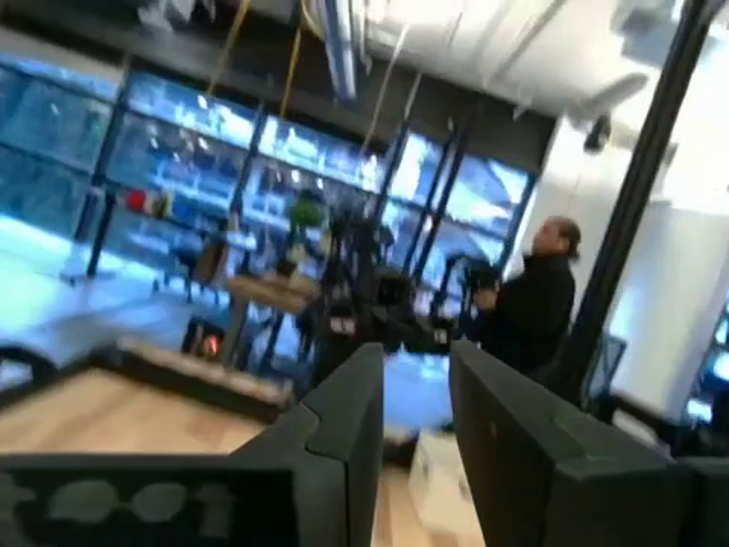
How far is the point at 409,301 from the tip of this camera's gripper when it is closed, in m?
0.578

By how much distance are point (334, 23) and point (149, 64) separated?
202.5 centimetres

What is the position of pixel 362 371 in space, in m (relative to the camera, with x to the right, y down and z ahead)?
(0.000, 0.018, 0.089)

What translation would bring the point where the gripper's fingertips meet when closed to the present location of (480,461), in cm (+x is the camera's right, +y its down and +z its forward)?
(0.7, 1.2, -2.6)

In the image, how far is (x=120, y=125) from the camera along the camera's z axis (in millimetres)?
4799

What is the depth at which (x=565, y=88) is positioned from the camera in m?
4.267

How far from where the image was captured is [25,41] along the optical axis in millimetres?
4802

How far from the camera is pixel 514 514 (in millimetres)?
70

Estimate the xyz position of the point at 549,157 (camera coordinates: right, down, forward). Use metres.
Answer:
(1.696, -1.066, 4.472)

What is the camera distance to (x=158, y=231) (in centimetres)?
482.3

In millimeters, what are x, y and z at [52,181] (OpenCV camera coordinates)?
(-3024, -892, 4822)

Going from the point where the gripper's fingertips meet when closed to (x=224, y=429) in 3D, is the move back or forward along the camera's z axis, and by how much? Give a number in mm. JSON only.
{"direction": "forward", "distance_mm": 626}

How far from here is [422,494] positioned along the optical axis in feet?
2.171

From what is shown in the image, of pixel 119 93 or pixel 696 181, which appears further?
pixel 119 93

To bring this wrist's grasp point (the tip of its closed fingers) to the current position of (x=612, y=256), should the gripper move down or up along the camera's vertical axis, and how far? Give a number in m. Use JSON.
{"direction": "up", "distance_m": 0.050}

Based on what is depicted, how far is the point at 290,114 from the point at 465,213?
1933 mm

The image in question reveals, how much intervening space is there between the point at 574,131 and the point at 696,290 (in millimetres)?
1717

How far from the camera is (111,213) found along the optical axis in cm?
480.8

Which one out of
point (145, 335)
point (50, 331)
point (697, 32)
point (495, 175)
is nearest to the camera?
point (697, 32)

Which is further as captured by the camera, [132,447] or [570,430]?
[132,447]

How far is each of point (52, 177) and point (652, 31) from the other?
5185 millimetres

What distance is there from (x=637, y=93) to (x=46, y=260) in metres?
5.317

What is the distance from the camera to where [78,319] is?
11.448 ft

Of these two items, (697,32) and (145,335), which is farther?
(145,335)

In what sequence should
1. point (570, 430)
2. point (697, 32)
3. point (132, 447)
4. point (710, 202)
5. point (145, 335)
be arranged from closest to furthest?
point (570, 430) < point (132, 447) < point (697, 32) < point (145, 335) < point (710, 202)

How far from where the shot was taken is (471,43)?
4.088 meters

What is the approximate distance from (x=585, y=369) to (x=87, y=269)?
4941 mm
